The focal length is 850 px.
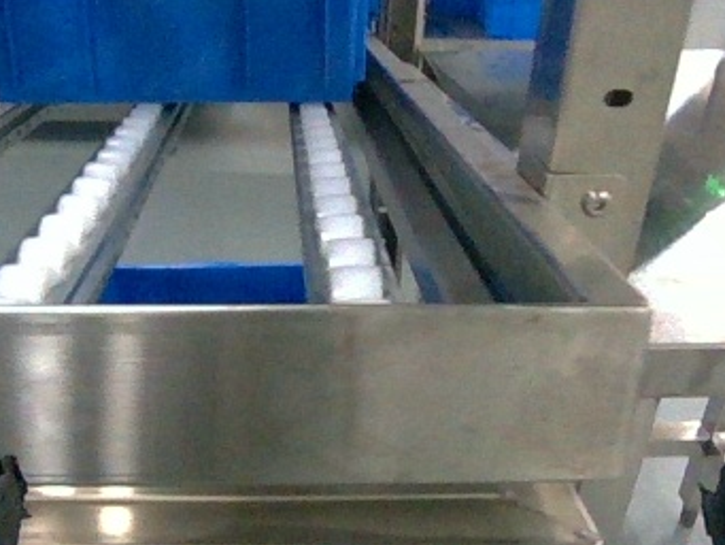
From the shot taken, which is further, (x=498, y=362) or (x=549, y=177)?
(x=549, y=177)

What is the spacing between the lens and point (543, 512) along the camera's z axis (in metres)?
0.319

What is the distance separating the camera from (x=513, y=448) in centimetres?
29.6

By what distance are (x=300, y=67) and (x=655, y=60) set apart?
16.03 inches

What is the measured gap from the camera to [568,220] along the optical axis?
1.322 ft

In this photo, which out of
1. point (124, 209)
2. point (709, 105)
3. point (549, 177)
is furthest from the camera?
point (709, 105)

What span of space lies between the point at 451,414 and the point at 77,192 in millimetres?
291

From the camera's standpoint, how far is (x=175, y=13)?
2.288 ft

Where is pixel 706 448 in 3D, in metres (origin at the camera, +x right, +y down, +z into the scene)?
(0.524, 0.271, 1.359)

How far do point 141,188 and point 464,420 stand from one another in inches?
14.03

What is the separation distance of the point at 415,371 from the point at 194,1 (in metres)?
0.508

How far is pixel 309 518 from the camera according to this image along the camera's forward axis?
30.7 cm

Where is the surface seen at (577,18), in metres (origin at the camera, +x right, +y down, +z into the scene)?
(0.086, -0.103, 0.356)

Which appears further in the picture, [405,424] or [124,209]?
[124,209]

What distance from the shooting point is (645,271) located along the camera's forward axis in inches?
22.93

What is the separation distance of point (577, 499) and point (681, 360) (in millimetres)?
208

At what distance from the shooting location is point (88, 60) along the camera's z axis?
708 millimetres

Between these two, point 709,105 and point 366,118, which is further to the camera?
point 709,105

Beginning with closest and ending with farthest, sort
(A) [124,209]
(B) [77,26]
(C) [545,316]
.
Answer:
(C) [545,316], (A) [124,209], (B) [77,26]

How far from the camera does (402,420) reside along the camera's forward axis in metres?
0.289

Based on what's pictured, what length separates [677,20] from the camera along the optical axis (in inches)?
14.17

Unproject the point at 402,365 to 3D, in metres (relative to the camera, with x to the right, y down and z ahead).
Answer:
(0.013, 0.030, 0.281)

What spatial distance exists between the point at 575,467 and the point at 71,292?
234 mm
